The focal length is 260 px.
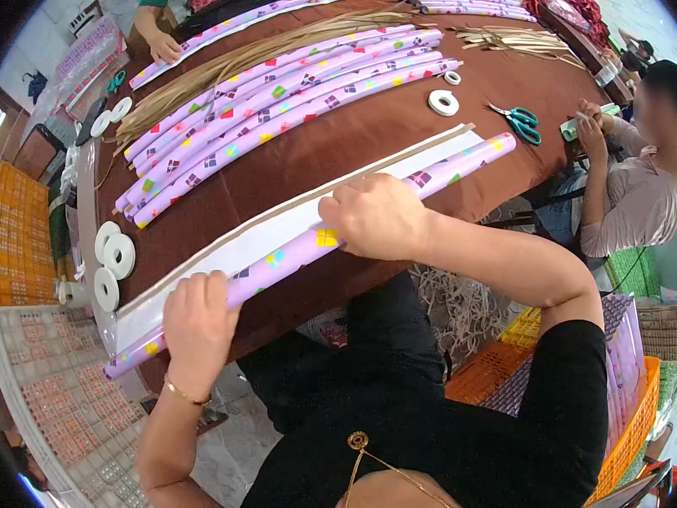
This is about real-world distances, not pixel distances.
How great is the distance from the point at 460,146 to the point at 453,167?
4.57 inches

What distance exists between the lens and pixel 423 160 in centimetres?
34.8

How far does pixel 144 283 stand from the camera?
355 millimetres

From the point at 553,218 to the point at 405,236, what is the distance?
28.43 inches

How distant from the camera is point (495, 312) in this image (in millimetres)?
1109

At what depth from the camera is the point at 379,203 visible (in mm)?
231

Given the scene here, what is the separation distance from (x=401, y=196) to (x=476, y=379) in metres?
1.04

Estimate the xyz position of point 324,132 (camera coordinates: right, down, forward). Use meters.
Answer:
(-0.024, -0.198, 0.391)

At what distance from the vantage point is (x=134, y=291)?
0.35 metres

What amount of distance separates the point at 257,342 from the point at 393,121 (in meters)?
0.42

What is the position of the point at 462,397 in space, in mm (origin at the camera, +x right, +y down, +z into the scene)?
(494, 582, 844)

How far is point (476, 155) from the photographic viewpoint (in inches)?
10.97

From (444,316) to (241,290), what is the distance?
106.5 cm

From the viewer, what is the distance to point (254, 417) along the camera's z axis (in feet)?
3.24

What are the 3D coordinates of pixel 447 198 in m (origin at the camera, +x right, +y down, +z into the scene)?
(0.170, -0.088, 0.376)

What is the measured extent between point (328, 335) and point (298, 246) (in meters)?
0.39

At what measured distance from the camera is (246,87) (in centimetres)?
37.6

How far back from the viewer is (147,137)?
1.184ft
